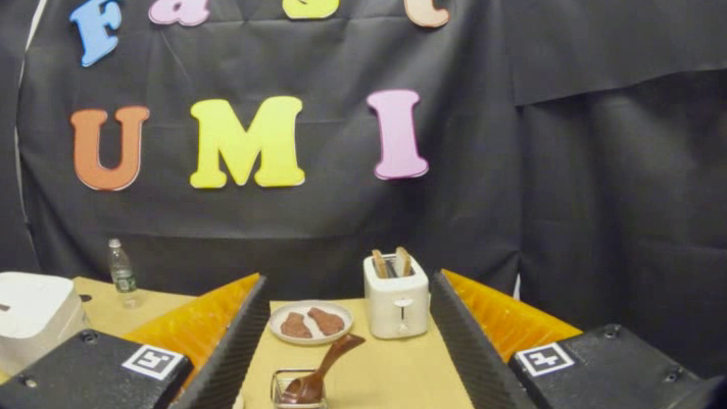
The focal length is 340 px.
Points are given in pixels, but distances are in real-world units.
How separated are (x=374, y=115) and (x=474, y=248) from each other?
24.16 inches

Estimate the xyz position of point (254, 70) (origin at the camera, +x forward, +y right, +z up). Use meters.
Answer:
(0.920, -0.351, 0.478)

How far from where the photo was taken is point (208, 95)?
35.09 inches

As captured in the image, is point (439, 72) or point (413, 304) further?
point (439, 72)

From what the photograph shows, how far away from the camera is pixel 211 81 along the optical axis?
88.4 cm

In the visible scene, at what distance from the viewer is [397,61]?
982mm

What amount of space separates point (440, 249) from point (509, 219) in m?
0.271

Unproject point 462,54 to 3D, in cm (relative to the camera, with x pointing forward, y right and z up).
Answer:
(98.6, 35.5, 57.7)

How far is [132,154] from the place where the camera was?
2.745 ft

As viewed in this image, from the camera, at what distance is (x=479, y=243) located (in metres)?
1.080

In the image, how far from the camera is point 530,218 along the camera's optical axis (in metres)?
1.033

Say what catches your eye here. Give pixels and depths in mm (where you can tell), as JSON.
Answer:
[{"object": "closed cooker", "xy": [21, 318]}, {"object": "bottle", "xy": [124, 272], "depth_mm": 673}, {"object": "wooden spoon", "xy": [324, 370], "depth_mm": 436}, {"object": "plate", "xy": [310, 321], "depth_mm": 767}, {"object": "toaster", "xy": [397, 296], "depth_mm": 653}]

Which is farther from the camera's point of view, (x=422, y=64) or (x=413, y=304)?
(x=422, y=64)

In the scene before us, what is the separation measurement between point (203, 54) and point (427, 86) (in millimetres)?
752

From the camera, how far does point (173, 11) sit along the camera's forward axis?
2.527 feet

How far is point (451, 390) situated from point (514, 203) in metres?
0.779

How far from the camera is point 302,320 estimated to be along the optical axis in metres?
0.771
